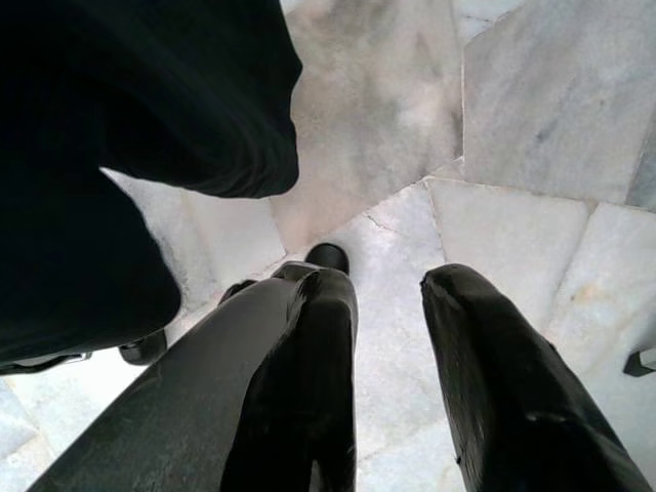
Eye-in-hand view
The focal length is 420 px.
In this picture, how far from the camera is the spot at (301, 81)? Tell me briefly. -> Looks like 24.2 inches.
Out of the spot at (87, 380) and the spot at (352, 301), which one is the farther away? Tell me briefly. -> Looks like the spot at (87, 380).
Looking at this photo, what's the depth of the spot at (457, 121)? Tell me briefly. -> 24.1 inches from the camera.
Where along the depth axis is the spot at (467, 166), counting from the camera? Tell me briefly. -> Looks like 24.2 inches.
